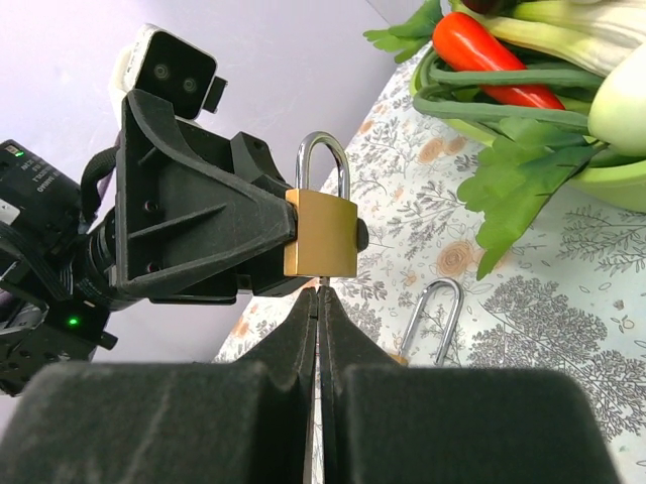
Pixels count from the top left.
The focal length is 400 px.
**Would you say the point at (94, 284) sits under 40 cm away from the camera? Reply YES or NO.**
YES

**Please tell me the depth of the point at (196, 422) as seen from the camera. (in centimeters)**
3.1 cm

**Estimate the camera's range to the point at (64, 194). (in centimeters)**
23.1 cm

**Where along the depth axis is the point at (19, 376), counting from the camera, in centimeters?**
25.5 cm

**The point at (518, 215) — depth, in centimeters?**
21.0 cm

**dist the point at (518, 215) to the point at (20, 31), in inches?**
26.5 in

